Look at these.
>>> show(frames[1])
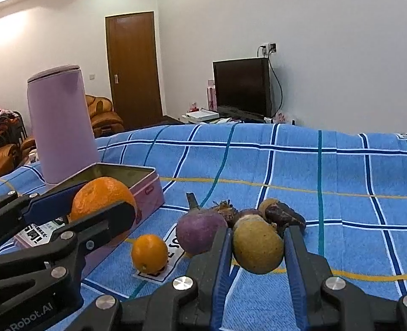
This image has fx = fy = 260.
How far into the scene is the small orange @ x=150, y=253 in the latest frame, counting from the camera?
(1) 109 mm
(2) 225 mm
(2) 225 mm
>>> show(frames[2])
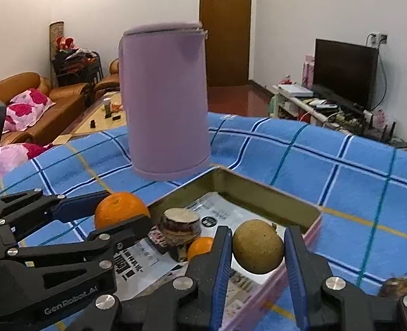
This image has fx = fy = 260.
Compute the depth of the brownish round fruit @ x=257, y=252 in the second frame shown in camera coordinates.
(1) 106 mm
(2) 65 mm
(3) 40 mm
(1) 106 mm
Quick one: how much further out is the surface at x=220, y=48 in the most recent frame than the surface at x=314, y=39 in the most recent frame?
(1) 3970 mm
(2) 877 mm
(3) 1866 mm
(3) 1866 mm
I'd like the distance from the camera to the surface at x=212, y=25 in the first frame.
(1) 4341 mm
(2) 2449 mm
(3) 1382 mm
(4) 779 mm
(2) 2449 mm
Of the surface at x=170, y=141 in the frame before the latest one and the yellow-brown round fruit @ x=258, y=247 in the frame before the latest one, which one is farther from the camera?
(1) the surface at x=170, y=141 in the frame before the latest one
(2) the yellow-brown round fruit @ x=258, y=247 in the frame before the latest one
(1) the surface at x=170, y=141 in the frame before the latest one
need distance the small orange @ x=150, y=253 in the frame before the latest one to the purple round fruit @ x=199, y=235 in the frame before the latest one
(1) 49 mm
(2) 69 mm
(1) 49 mm
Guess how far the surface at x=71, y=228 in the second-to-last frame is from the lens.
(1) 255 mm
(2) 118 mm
(2) 118 mm
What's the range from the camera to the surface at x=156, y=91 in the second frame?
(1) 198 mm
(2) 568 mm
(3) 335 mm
(3) 335 mm
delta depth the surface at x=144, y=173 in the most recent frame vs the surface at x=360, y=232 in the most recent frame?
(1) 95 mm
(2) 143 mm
(2) 143 mm
